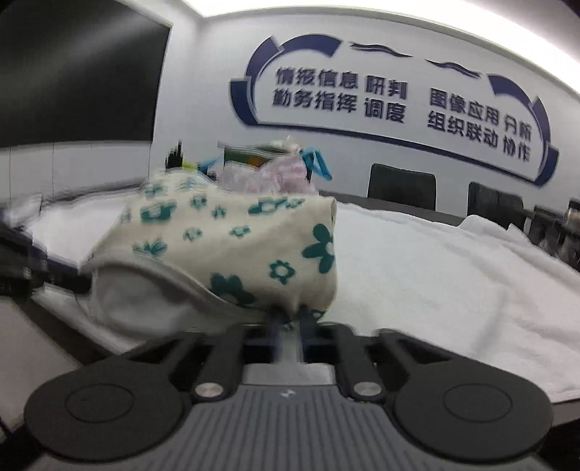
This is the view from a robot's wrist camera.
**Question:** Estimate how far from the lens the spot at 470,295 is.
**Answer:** About 28.7 centimeters

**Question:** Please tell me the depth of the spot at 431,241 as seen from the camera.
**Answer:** About 51.6 centimeters

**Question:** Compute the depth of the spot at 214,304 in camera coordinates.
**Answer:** About 11.6 centimeters

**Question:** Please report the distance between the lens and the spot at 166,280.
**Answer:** About 11.6 centimeters

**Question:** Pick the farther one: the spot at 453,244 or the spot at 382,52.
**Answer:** The spot at 382,52

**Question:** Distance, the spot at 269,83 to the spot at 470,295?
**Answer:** About 280.0 centimeters

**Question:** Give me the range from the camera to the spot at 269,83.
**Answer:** About 243.6 centimeters

